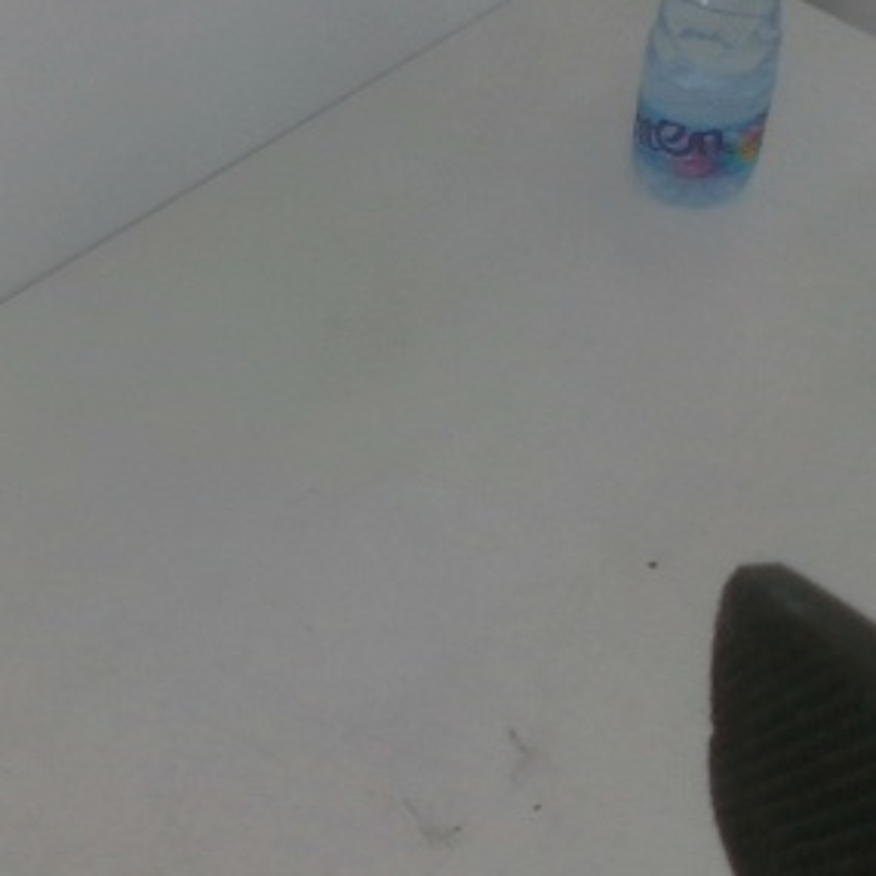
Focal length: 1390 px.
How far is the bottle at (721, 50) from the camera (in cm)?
67.3
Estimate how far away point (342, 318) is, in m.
0.729
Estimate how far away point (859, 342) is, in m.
0.665
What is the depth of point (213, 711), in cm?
58.6
